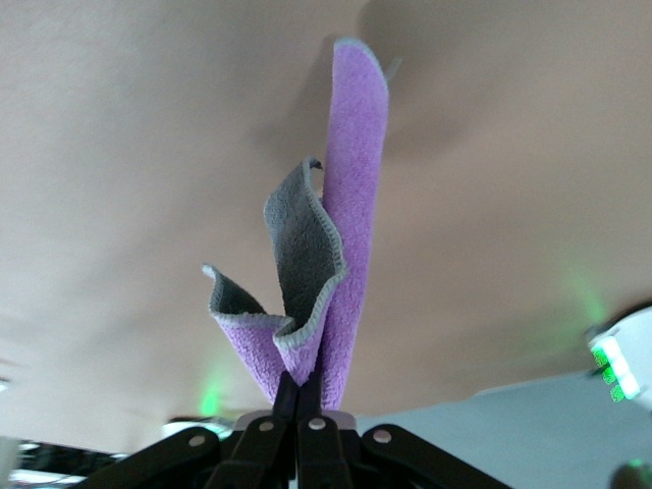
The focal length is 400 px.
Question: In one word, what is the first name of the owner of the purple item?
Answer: I can't tell that from the photo.

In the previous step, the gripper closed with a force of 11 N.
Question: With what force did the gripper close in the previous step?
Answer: A force of 11 N.

Question: Depth to the spot at 312,15, please. Report lengths in millimetres.
Answer: ~247 millimetres.

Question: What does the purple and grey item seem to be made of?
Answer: It seems to be made of a soft, fluffy fabric.

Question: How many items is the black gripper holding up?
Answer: The gripper is holding one item.

Question: Are the camera and the towel at 342,255 less than 100 millimetres apart?
Answer: No.

